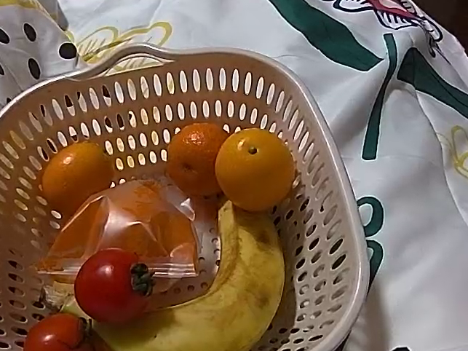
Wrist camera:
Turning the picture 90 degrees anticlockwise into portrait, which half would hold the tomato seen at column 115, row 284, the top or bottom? bottom
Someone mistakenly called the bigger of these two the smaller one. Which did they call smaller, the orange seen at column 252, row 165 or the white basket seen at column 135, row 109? the white basket
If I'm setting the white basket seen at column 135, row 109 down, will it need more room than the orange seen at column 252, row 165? yes
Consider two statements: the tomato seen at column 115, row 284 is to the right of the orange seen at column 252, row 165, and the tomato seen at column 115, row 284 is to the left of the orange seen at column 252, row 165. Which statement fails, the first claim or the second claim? the first claim
